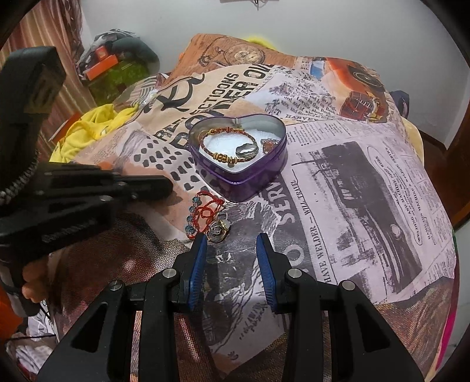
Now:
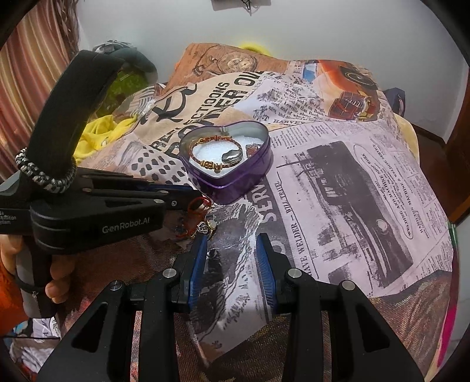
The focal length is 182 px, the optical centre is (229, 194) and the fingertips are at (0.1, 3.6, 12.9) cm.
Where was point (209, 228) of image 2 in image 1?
[223, 229]
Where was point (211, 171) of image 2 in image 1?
[224, 164]
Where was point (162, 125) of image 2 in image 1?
[168, 114]
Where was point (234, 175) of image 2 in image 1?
[250, 171]
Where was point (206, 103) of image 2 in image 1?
[214, 94]
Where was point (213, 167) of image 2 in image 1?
[227, 161]
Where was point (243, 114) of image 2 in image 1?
[254, 107]
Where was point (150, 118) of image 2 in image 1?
[154, 106]
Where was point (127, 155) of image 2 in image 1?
[129, 145]
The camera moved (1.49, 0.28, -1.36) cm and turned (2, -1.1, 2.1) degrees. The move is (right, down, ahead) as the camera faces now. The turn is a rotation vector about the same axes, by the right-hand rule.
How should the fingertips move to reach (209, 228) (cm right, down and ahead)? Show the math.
In image 1: (223, 229)
Lens distortion: small
Without the rotation = (223, 229) rotated by (-2, 1.1, -2.1) degrees = (228, 236)
Shift in x = 228 − 209 = 19 px
Pixels from centre = 228 − 229 = -1 px
Depth = (focal length × move right − pixels from centre × move ahead) ÷ shift = (182 × 1.49 − (-1) × (-1.36)) ÷ 19 = (271.18 − 1.36) ÷ 19 = 269.82 ÷ 19 = 14.2 cm
Right of the camera = (x − centre x) × depth ÷ focal length = (209 − 229) × 14.2 ÷ 182 = -1.6 cm
Down from the camera = (y − centre y) × depth ÷ focal length = (228 − 194) × 14.2 ÷ 182 = 2.7 cm
Offset = (right, down, depth) − fingertips = (-1.6, 2.7, 14.2) − (0.1, 3.6, 12.9) = (-1.7, -0.9, 1.3) cm
Between the fingers? maybe
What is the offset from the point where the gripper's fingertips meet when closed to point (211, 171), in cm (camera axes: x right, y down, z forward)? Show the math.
In image 1: (224, 164)
Lens distortion: small
Without the rotation = (224, 164) rotated by (-2, 1.1, -2.1) degrees = (227, 171)
Shift in x = 227 − 211 = 16 px
Pixels from centre = 227 − 229 = -2 px
Depth = (focal length × move right − pixels from centre × move ahead) ÷ shift = (182 × 1.49 − (-2) × (-1.36)) ÷ 16 = (271.18 − 2.72) ÷ 16 = 268.46 ÷ 16 = 16.8 cm
Right of the camera = (x − centre x) × depth ÷ focal length = (211 − 229) × 16.8 ÷ 182 = -1.7 cm
Down from the camera = (y − centre y) × depth ÷ focal length = (171 − 194) × 16.8 ÷ 182 = -2.1 cm
Offset = (right, down, depth) − fingertips = (-1.7, -2.1, 16.8) − (0.1, 3.6, 12.9) = (-1.8, -5.7, 3.9) cm
Between the fingers? no
